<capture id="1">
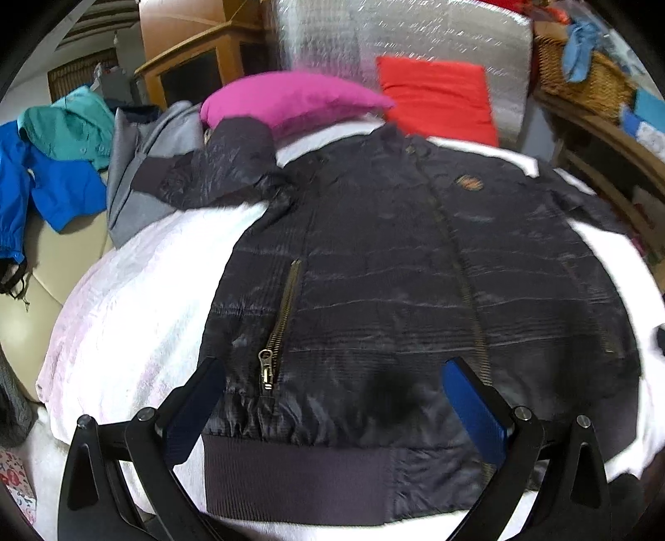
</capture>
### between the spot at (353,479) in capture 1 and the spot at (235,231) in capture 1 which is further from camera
From the camera's viewpoint, the farther of the spot at (353,479) in capture 1 and the spot at (235,231) in capture 1 is the spot at (235,231) in capture 1.

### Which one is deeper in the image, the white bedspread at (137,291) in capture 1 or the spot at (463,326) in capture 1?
Of the pair the spot at (463,326) in capture 1 and the white bedspread at (137,291) in capture 1, the one farther out is the white bedspread at (137,291) in capture 1.

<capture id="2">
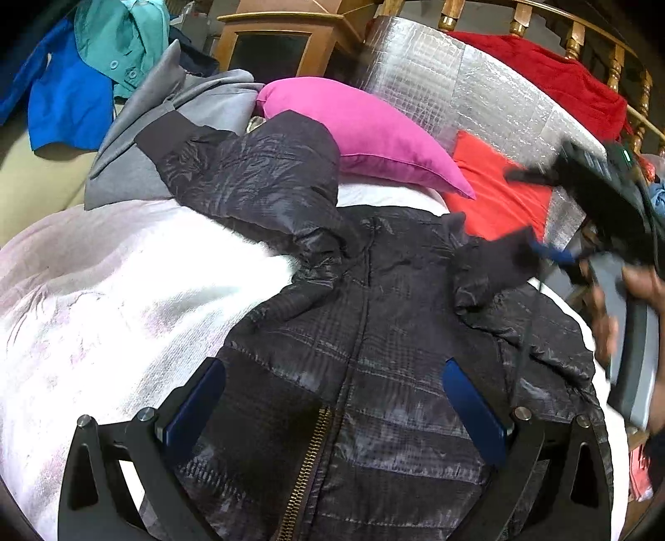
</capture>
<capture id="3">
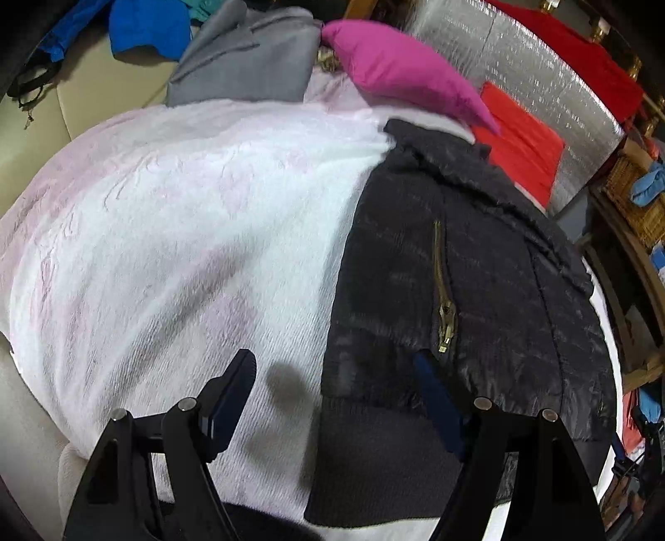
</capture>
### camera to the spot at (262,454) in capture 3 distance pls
From the lens, the spot at (262,454) in capture 3 is about 112 mm away.

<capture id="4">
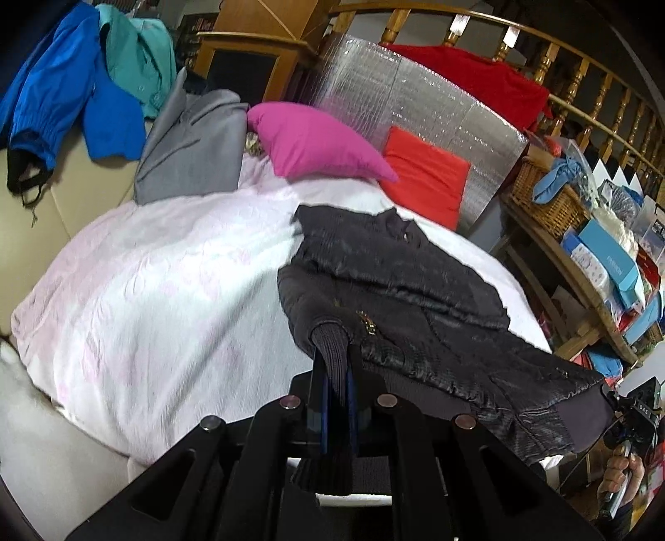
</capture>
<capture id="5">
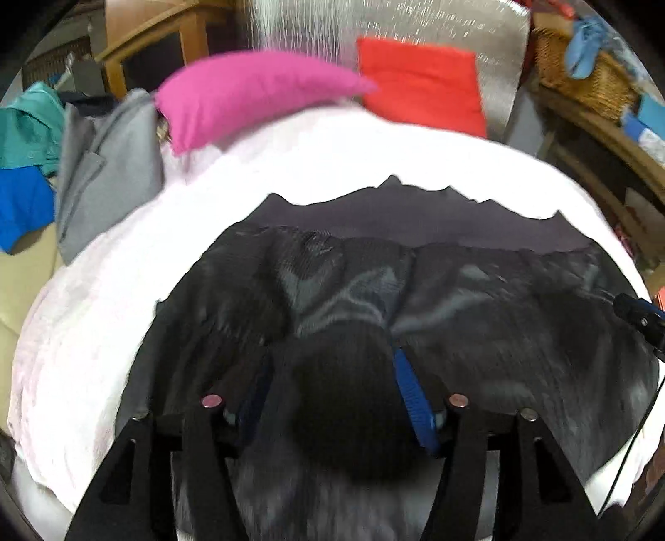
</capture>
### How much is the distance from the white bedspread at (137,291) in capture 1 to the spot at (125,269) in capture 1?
From the white bedspread at (137,291) in capture 1 to the spot at (125,269) in capture 1 it is 99 mm.

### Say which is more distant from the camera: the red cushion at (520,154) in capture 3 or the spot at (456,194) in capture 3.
Comparing the spot at (456,194) in capture 3 and the red cushion at (520,154) in capture 3, the more distant object is the red cushion at (520,154) in capture 3.

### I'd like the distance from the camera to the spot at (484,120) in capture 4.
The image puts the spot at (484,120) in capture 4 at a depth of 828 mm.

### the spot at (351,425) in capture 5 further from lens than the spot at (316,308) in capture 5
No.

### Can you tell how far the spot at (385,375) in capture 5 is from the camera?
Looking through the camera, the spot at (385,375) in capture 5 is about 131 mm away.

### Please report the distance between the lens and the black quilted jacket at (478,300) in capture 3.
The distance between the lens and the black quilted jacket at (478,300) in capture 3 is 178 mm.

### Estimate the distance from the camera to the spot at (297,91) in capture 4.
From where the picture was taken, the spot at (297,91) in capture 4 is about 870 mm away.

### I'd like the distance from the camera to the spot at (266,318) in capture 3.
The range from the camera to the spot at (266,318) in capture 3 is 155 mm.

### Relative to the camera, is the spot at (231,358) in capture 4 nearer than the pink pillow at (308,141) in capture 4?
Yes.

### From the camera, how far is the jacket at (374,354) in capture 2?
From the lens, the jacket at (374,354) in capture 2 is about 212 mm away.

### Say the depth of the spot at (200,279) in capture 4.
Along the camera's viewing axis, the spot at (200,279) in capture 4 is 340 mm out.

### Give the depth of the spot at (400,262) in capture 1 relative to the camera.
The spot at (400,262) in capture 1 sits 270 mm from the camera.

